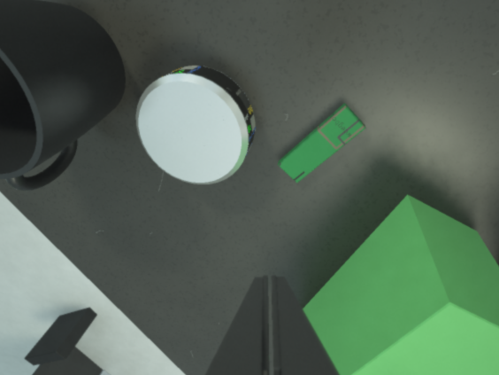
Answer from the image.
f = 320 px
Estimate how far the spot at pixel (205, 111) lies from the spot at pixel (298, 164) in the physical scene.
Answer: 8.5 cm
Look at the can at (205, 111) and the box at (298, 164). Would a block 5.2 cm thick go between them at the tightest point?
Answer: no
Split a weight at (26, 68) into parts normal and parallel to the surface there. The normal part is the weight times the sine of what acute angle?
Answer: 0°
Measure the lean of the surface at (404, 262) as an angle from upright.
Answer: 0°
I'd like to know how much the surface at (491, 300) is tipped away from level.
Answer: 90°
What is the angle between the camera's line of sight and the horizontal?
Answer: 57°
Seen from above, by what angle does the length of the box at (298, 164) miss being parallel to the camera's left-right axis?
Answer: 48°
